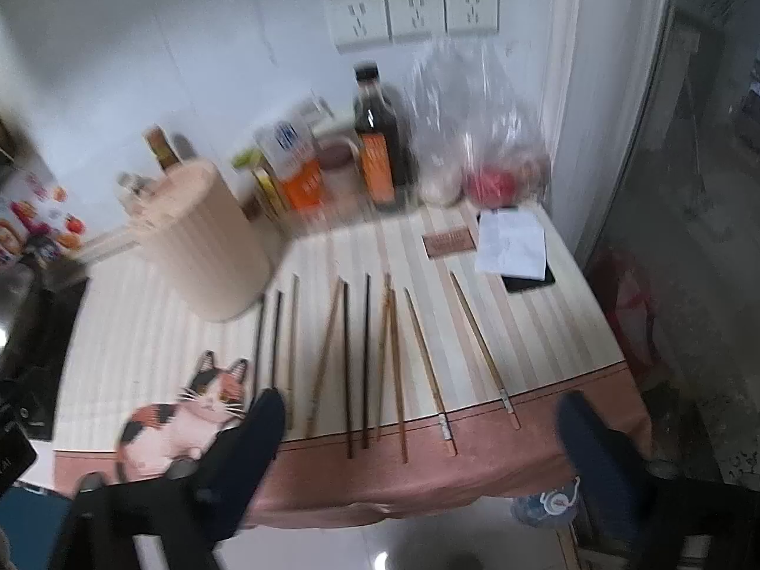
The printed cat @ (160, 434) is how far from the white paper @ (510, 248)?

Close to 59.4 centimeters.

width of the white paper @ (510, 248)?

Around 10.2 centimeters across.

